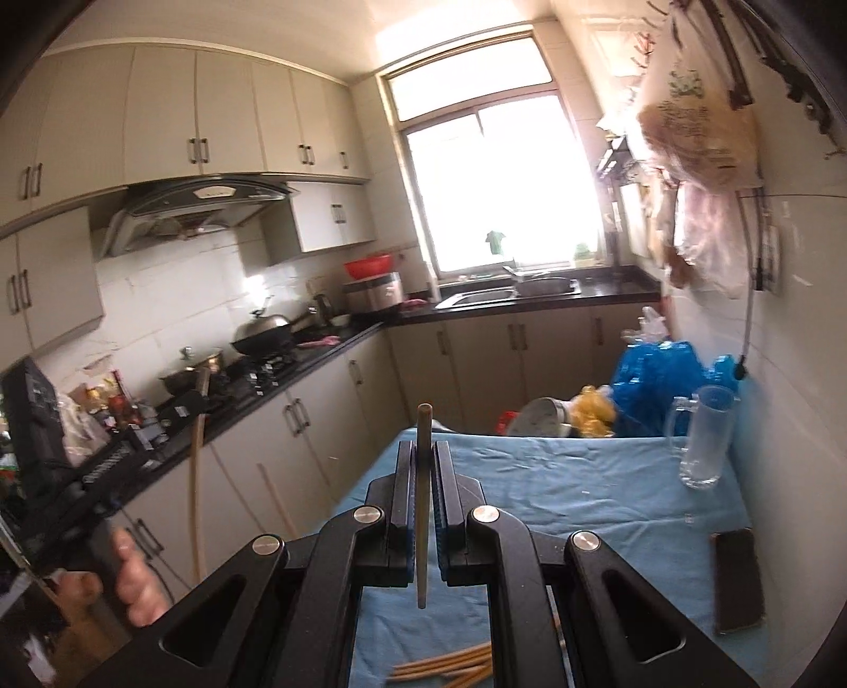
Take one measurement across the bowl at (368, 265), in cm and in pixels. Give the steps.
Real size ≈ 31.7 cm
Opposite edges: (346, 273), (394, 261)
Size in pixels = sqrt((394 - 346)^2 + (273 - 261)^2) = 49 px
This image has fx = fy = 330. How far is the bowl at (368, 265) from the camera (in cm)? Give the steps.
Depth = focal length * real size / size in pixels = 330 * 31.7 / 49 = 213.5 cm
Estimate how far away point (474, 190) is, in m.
1.87
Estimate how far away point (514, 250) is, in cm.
179.8
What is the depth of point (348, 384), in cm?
151.2
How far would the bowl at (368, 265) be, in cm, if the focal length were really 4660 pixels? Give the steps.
Depth = focal length * real size / size in pixels = 4660 * 31.7 / 49 = 3014.7 cm
